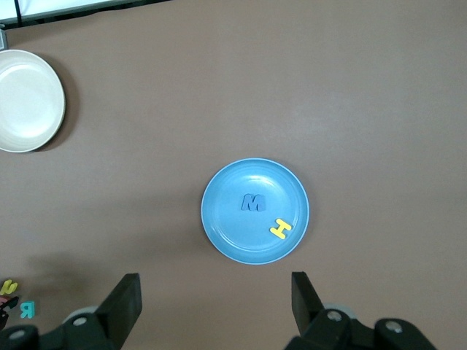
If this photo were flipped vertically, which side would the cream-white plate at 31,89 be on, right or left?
left
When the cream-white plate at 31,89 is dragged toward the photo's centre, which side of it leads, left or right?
right
